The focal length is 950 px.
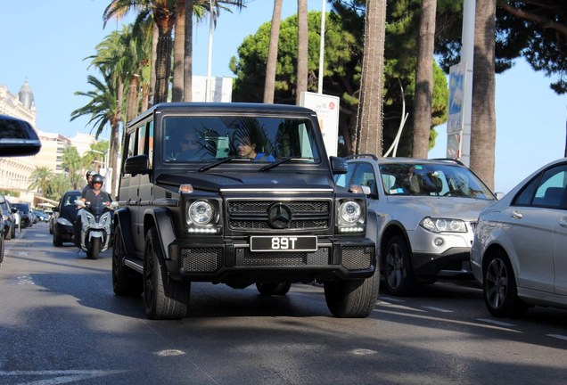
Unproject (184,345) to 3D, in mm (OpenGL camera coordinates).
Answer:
(-796, -1225, -7609)

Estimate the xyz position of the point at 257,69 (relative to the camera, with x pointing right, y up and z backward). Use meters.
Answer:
(-1.42, 6.60, -51.12)

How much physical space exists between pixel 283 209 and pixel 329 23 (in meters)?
41.2

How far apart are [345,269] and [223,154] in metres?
1.91

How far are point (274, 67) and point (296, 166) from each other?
25875 millimetres

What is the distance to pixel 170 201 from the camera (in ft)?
29.1

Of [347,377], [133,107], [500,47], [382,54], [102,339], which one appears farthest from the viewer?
[133,107]

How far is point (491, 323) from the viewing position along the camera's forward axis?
955 cm

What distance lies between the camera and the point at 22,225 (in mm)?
54312

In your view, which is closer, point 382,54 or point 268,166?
point 268,166

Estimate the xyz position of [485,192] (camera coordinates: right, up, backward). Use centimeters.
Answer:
(278, 1, -1309)

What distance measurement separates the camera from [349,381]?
6.13 metres

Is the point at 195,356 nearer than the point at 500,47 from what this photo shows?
Yes

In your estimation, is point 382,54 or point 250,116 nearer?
point 250,116

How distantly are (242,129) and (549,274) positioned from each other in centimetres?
340

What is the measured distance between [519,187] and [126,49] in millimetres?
53614

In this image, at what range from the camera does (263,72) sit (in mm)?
50625

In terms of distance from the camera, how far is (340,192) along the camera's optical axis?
8875 millimetres

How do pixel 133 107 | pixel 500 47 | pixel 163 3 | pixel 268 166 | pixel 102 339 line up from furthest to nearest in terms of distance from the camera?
pixel 133 107
pixel 163 3
pixel 500 47
pixel 268 166
pixel 102 339

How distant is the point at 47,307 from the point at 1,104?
4.09 meters

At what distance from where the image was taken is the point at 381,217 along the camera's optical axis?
12789 mm

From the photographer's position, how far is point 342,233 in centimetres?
877

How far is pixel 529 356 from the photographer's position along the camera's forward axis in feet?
24.2
